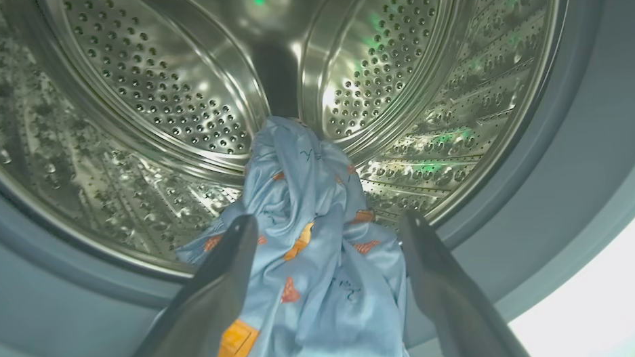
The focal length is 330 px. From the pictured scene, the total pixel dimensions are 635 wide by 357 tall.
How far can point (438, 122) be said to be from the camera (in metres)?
0.44

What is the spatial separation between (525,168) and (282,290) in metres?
0.17

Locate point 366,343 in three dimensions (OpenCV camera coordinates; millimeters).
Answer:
(27, 92, 181)

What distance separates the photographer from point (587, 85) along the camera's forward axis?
5.97 inches

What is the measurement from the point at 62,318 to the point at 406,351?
0.18m

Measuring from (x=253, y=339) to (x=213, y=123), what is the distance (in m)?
0.34

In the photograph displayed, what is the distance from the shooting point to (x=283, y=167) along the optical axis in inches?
11.24

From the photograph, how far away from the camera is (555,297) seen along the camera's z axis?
7.57 inches

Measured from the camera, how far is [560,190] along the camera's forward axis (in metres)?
0.17

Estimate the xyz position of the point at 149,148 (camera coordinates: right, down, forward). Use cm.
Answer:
(-22.3, -4.0, 45.5)

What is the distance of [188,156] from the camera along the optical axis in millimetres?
478

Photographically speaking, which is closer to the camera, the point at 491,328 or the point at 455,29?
the point at 491,328

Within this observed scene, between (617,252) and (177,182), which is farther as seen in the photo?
(177,182)

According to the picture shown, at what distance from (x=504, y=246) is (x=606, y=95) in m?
0.10

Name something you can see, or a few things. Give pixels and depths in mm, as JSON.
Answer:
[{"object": "clothes", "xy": [318, 263], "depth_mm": 226}, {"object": "perforated steel drum", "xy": [161, 80], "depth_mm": 432}]

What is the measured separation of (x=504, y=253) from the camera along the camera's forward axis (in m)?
0.19

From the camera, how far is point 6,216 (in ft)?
0.57

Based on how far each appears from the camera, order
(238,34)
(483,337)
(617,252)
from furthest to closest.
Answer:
1. (238,34)
2. (617,252)
3. (483,337)
